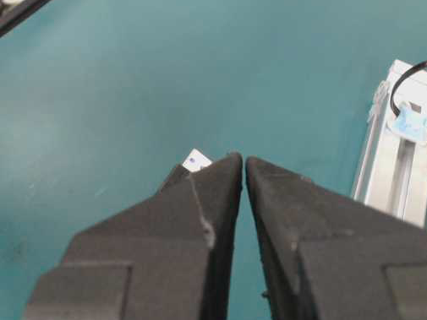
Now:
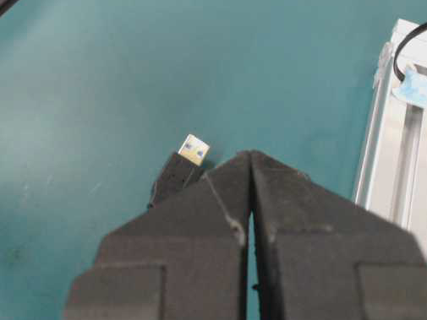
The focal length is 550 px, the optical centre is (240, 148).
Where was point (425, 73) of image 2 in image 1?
[419, 111]
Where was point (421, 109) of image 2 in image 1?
[413, 143]
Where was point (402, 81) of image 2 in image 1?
[397, 115]
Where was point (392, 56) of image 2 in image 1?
[389, 92]
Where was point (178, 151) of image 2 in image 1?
[182, 164]
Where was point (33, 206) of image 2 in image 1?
[37, 205]
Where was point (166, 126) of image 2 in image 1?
[170, 140]
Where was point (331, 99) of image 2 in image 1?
[328, 129]
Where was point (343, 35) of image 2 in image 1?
[342, 71]
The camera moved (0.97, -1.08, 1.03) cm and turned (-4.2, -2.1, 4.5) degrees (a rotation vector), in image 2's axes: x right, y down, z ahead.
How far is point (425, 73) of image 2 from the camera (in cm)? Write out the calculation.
Match in image 1: (419, 111)
Lens distortion: small
With the camera's turn undone = (419, 111) rotated by (4.2, 2.1, -4.5) degrees = (438, 54)
Disparity in y = 54 - 73 = -19 px
Pixels from centre = 54 - 148 = -94 px
Depth = (focal length * move down - pixels from centre * move ahead) / disparity = (550 * (-1.08) - (-94) * 1.03) / (-19) = (-594 - (-96.82)) / (-19) = -497.18 / (-19) = 26.2 cm
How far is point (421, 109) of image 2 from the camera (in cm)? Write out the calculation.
Match in image 1: (413, 143)
Lens distortion: small
With the camera's turn undone = (413, 143) rotated by (4.2, 2.1, -4.5) degrees = (434, 88)
Disparity in y = 88 - 109 = -21 px
Pixels from centre = 88 - 148 = -60 px
Depth = (focal length * move down - pixels from centre * move ahead) / disparity = (550 * (-1.08) - (-60) * 1.03) / (-21) = (-594 - (-61.8)) / (-21) = -532.2 / (-21) = 25.3 cm
